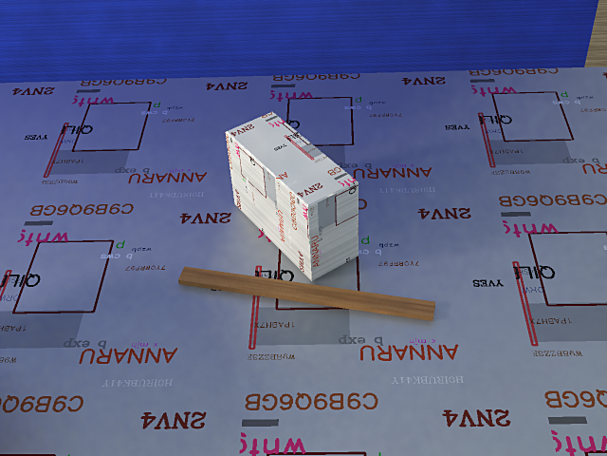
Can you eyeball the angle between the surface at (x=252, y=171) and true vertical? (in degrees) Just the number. 0
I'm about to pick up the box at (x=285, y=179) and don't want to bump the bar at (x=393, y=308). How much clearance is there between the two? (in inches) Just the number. 0.2
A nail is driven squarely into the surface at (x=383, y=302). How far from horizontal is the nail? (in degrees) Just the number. 90
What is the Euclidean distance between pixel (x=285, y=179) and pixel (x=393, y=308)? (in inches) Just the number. 3.9
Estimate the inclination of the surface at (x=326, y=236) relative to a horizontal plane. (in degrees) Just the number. 90
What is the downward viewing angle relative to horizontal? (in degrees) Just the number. 43
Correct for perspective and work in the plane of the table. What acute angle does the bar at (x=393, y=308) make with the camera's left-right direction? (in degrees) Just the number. 13
